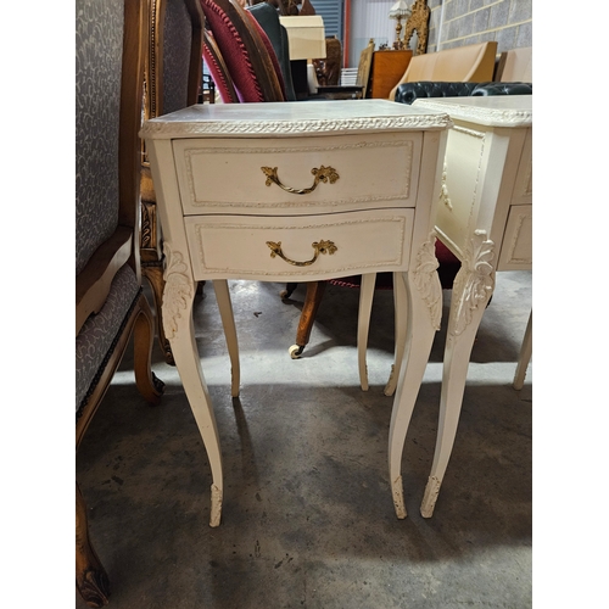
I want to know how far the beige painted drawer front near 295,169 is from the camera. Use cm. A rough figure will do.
70 cm
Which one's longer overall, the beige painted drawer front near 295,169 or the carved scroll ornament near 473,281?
The beige painted drawer front
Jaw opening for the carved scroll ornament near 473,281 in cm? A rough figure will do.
6 cm
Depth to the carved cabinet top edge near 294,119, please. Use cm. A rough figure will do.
68 cm
